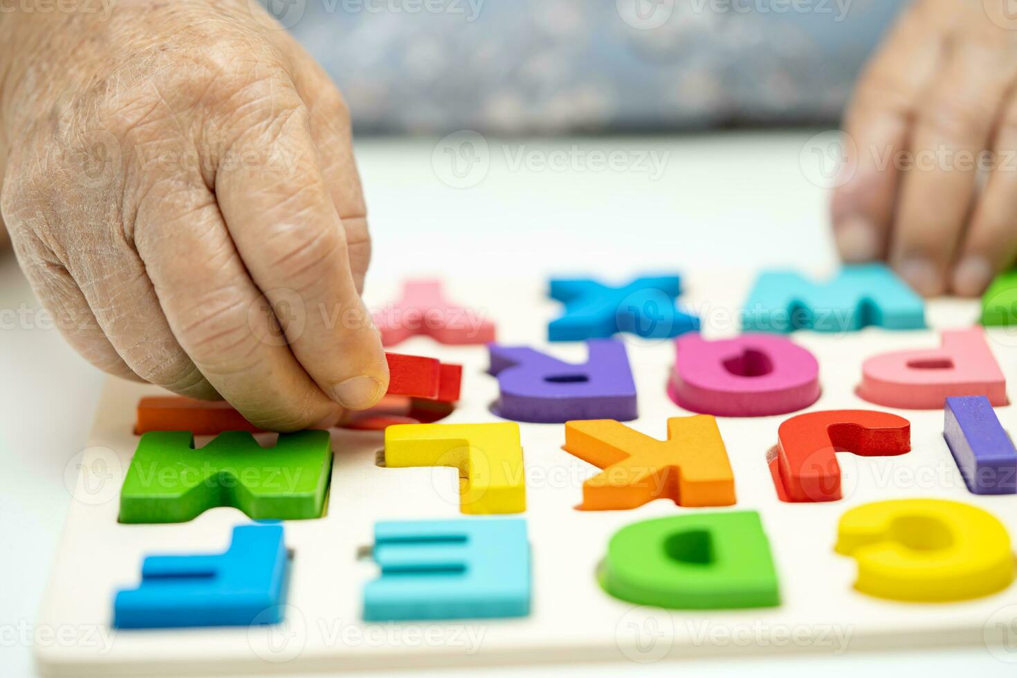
From this vantage point, how far off is the pink wooden letter near (x=935, y=374) in inches?
=> Somewhere near 15.5 inches.
Sanity check: how long is the green letter at board edge near (x=227, y=477) really in inches?
=> 1.7 inches or so.
